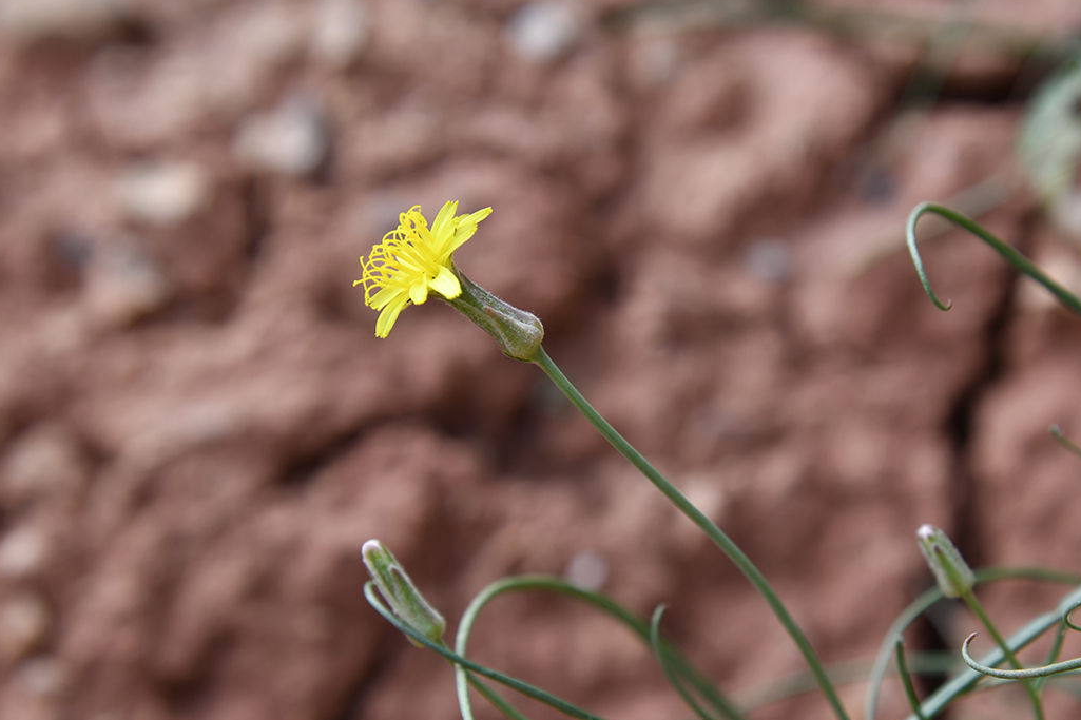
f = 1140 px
**Question:** What's the distance from my viewpoint to the yellow flower seen at (416,261)? (Unit: inches)
**Answer:** approx. 6.0 inches

**Question:** how far between the green plant stem seen at (742,565) and the yellow flower seen at (416,261)
(Unit: inches)
**Answer:** approx. 2.3 inches

